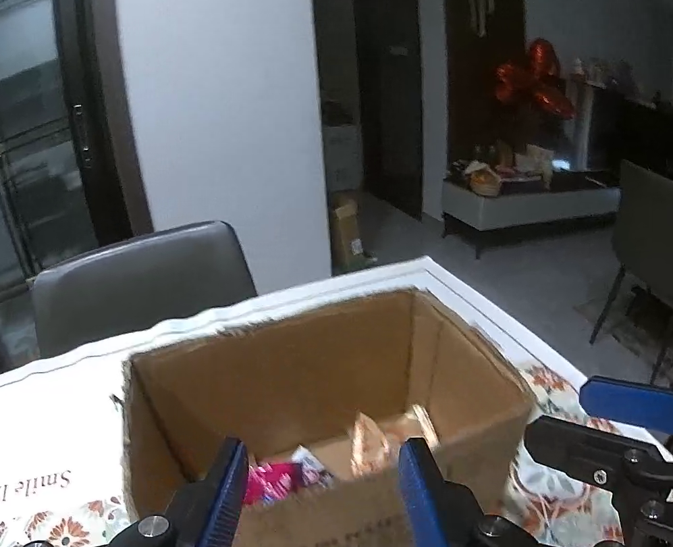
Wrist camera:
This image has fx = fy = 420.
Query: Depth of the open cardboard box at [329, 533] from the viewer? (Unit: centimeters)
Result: 19.2 cm
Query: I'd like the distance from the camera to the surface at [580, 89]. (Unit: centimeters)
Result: 253.2 cm
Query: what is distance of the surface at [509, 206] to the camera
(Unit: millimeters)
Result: 2287 mm
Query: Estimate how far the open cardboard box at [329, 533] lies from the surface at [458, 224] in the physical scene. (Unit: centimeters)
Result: 253.1 cm
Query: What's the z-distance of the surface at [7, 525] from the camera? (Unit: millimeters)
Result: 264 mm
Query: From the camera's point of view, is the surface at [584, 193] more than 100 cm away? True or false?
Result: true
